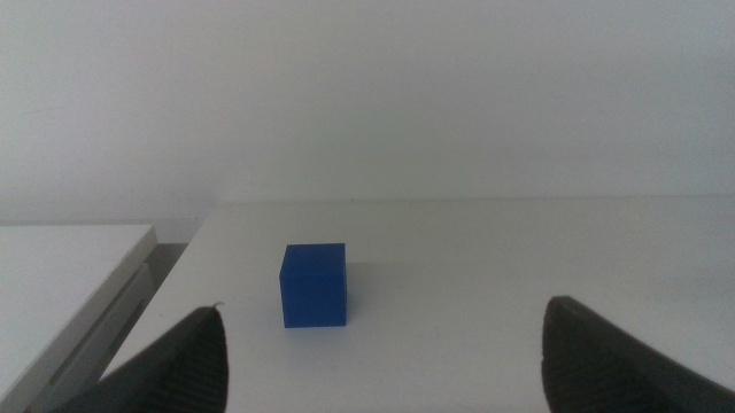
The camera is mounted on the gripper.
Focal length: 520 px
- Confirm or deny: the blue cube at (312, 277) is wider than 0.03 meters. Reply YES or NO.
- YES
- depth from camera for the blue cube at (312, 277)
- 15.9 inches
